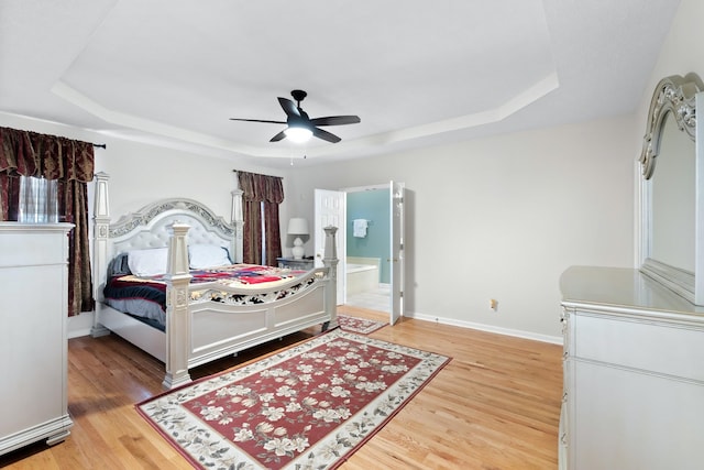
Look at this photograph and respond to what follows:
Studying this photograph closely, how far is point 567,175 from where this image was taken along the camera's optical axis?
3.42 meters

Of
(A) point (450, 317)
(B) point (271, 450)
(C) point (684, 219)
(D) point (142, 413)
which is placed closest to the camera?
(C) point (684, 219)

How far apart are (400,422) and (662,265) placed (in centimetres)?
169

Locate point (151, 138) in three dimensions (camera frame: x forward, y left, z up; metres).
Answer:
(3.93, 2.45, 1.18)

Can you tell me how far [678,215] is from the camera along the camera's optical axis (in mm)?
1445

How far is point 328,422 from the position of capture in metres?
2.04

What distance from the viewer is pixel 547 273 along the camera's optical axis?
3547mm

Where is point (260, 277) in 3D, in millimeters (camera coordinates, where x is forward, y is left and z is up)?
(3475, 991, -463)

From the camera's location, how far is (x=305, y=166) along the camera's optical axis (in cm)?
571

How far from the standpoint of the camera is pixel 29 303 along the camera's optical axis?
5.65ft

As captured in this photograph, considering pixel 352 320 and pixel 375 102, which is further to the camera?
pixel 352 320

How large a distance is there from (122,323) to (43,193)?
1572mm

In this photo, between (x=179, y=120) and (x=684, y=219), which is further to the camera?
(x=179, y=120)

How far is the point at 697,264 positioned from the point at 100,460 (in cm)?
277

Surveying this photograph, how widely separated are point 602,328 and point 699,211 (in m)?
0.53

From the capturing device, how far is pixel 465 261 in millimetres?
4094

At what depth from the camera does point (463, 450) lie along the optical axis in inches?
70.9

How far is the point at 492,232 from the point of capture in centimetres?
389

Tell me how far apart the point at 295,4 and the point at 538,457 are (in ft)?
9.27

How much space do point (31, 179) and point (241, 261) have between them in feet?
8.47

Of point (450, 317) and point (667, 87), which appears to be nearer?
point (667, 87)

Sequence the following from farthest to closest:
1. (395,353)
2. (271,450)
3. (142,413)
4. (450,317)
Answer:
(450,317), (395,353), (142,413), (271,450)

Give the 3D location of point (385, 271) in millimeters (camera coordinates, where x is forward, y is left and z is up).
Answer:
(6938, -723, -782)
